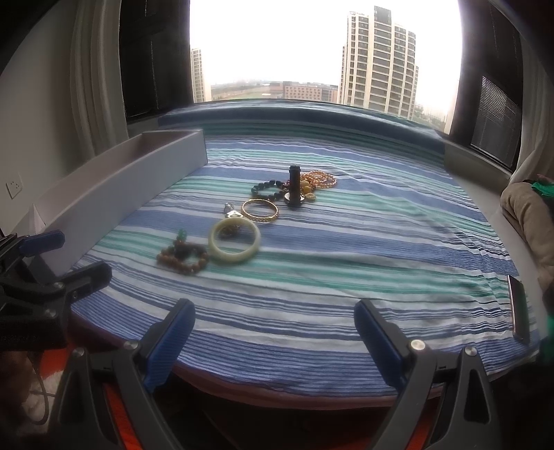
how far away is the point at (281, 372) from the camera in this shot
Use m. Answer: about 0.182 m
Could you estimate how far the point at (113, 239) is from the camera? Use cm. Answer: about 32.1 cm
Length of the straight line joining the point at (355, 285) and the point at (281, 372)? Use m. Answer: about 0.147 m
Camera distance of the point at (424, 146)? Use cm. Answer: about 61.2 cm
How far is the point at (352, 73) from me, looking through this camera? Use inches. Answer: about 24.9 in
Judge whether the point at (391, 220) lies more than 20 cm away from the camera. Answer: yes
